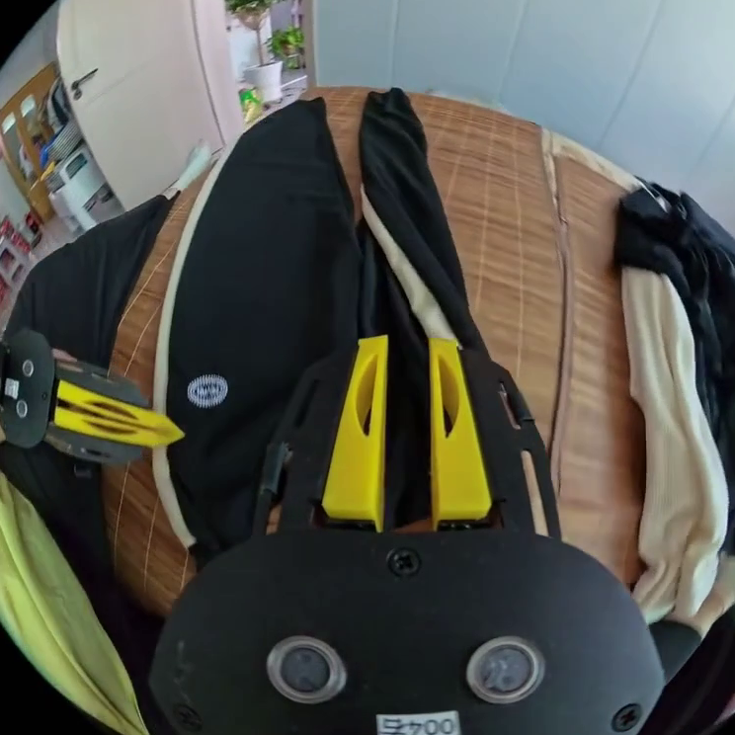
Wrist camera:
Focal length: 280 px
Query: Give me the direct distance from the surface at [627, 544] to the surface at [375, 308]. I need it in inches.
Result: 17.0 inches.
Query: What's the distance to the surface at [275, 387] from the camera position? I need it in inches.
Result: 11.1 inches.
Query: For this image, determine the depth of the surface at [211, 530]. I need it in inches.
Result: 9.2 inches.
